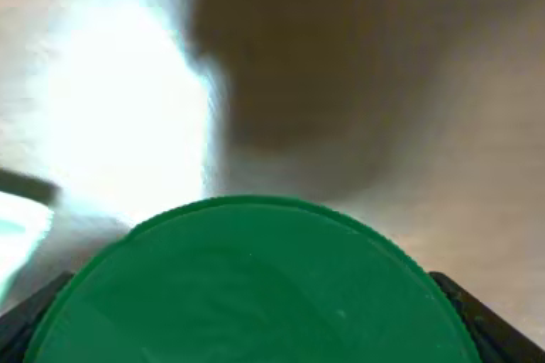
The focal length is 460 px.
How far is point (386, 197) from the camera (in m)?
0.150
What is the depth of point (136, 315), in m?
0.066
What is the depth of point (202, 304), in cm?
6.6
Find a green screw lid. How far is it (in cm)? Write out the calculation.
Location: (254, 304)
Opposite edges: (57, 300), (444, 300)
Size in the image = 444 - 57 = 387 px
Physical size ~ 5.7 cm
Distance from the camera = focal length * physical size / size in the image = 460 * 5.7 / 387 = 6.8 cm
